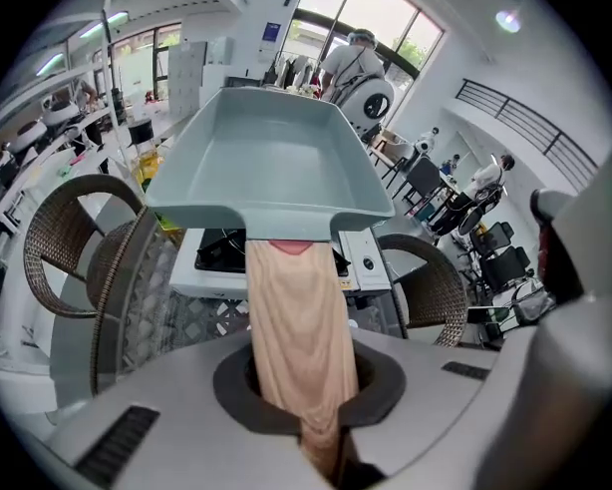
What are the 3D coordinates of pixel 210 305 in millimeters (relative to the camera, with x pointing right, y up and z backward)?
(-166, -106, -226)

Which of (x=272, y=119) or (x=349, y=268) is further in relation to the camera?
(x=349, y=268)

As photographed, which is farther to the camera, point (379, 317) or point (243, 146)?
point (379, 317)

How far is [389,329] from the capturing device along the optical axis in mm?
293

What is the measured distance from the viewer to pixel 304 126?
0.132 meters

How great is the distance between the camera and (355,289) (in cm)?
21.9

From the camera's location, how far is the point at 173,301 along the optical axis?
0.206 metres

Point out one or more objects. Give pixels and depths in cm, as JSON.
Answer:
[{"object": "black burner", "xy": [220, 250], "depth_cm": 18.5}]

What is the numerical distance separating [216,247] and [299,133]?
0.169 metres

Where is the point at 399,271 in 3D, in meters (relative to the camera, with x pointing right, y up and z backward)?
(0.919, -0.265, -1.342)

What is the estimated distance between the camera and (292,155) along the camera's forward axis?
122 mm

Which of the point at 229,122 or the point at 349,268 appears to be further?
the point at 349,268

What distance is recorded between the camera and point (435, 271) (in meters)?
0.557

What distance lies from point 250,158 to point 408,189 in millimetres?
3372

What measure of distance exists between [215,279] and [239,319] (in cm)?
10.4

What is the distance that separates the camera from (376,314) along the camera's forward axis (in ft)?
0.995

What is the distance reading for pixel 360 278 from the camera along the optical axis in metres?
0.232

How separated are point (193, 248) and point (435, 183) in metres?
2.291
